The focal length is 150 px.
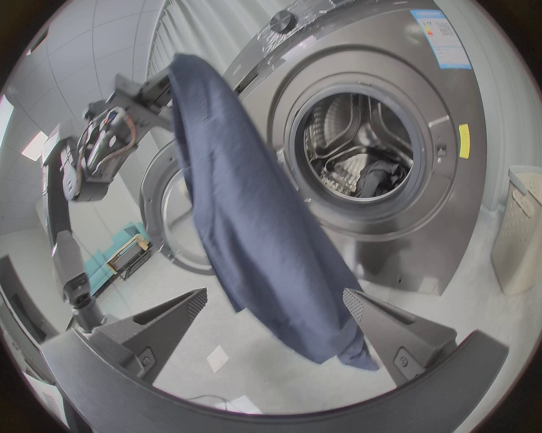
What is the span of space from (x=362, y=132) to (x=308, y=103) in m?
0.318

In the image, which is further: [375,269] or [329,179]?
[329,179]

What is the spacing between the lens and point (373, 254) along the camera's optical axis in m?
0.383

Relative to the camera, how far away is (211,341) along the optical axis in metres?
0.506

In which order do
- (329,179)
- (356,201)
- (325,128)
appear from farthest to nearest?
(329,179) > (325,128) > (356,201)

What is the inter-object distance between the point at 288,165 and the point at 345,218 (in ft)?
0.745

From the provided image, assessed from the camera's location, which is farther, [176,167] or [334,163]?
[334,163]

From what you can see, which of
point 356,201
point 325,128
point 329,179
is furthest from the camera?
point 329,179

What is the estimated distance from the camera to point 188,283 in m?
0.970

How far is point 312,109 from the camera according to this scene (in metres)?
0.287

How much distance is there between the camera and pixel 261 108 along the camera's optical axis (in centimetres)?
34.6

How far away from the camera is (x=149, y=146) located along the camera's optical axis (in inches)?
130.41

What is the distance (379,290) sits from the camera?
421mm

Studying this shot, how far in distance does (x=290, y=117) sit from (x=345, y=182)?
0.418 m

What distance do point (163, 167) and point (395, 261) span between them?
2.298ft

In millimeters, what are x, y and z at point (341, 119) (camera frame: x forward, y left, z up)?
(471, -273, 371)

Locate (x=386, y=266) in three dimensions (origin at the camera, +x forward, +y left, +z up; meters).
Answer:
(0.367, -0.356, -0.157)

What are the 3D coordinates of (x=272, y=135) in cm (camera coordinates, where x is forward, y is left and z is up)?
(39.4, -0.4, 23.4)

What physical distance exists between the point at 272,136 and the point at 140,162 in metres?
4.847

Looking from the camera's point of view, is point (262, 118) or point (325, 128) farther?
point (325, 128)

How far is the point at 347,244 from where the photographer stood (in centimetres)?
43.9

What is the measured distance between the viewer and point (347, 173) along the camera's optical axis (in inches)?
23.40
